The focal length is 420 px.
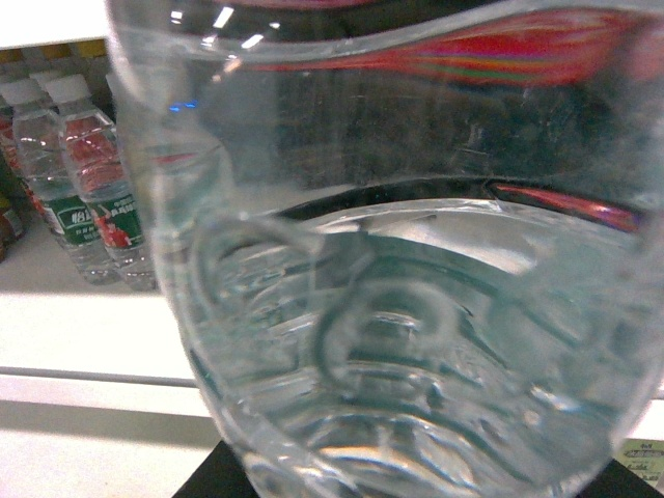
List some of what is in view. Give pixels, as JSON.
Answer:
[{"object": "water bottle", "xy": [405, 312]}]

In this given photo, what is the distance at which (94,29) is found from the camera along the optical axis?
0.19 metres

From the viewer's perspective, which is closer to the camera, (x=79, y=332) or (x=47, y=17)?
(x=47, y=17)

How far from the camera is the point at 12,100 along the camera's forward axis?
1.282ft

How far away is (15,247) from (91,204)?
0.950 ft

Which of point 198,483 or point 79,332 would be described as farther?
point 79,332

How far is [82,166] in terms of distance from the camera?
0.39 meters

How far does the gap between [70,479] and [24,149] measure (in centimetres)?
43.3

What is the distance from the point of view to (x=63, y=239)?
0.45m

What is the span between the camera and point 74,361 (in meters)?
0.39

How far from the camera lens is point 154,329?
41.3 cm

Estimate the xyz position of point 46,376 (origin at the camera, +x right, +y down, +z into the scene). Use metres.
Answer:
(-0.274, 0.110, 0.386)

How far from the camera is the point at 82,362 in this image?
1.260 ft

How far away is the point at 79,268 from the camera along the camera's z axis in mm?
479

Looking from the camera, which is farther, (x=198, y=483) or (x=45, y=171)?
(x=45, y=171)

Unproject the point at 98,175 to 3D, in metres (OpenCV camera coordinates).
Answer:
(-0.228, -0.079, 0.389)

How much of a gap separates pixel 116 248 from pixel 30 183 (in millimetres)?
107
